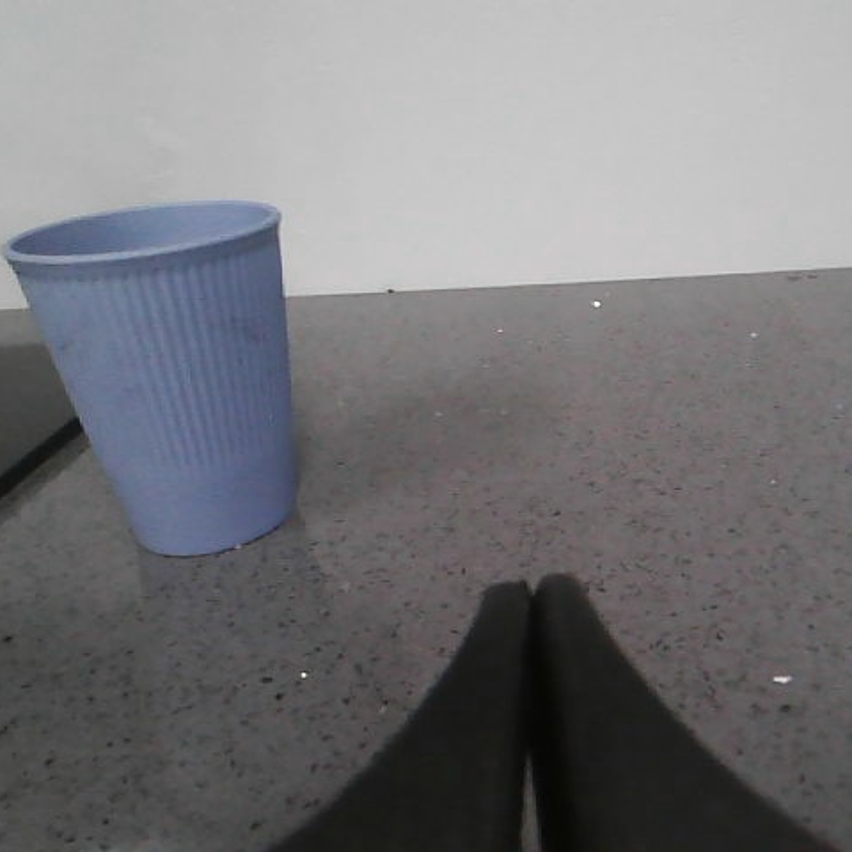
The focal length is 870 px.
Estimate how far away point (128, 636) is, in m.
0.260
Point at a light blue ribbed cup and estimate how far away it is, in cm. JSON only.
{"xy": [155, 302], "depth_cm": 25.1}
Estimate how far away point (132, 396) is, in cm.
26.4
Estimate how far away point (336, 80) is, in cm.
54.0
